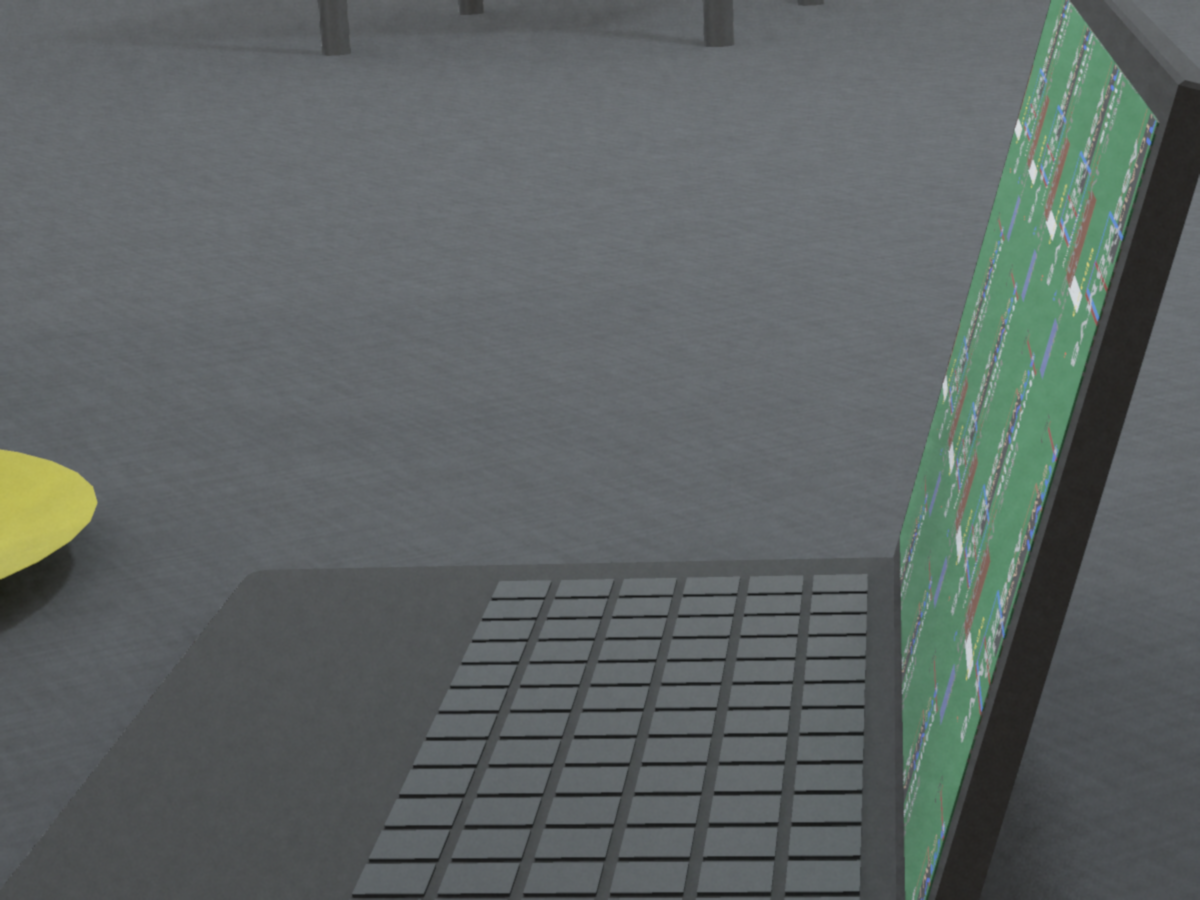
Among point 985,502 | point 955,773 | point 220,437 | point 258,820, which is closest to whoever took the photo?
point 955,773

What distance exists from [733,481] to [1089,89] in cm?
36.7

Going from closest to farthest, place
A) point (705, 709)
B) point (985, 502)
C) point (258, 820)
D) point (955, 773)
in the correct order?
point (955, 773) < point (985, 502) < point (258, 820) < point (705, 709)

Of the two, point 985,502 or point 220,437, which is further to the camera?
point 220,437

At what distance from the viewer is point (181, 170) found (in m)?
1.779

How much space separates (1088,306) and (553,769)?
21.1 centimetres

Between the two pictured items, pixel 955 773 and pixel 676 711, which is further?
pixel 676 711

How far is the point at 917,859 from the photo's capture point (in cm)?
53.1

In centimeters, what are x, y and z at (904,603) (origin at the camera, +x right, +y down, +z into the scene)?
(8.3, 4.2, 71.0)

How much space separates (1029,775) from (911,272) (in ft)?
2.174

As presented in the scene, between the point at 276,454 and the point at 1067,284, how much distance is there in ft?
1.724

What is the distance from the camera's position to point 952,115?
1.837 metres

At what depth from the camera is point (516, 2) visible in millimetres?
2954

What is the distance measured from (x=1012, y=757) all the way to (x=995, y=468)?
0.105 m

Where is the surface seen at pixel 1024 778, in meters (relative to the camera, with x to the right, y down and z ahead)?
(0.106, 0.082, 0.648)

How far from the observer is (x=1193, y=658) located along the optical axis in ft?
2.381

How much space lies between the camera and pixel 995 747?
1.585ft

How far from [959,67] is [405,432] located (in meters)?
1.187

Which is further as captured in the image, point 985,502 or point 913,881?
point 985,502

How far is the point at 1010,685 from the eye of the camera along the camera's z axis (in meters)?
0.480

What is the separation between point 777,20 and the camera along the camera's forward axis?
8.471 feet

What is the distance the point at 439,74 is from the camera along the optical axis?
227.3 centimetres

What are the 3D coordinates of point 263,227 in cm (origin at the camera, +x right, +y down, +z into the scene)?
(-19.8, -13.1, 152.8)
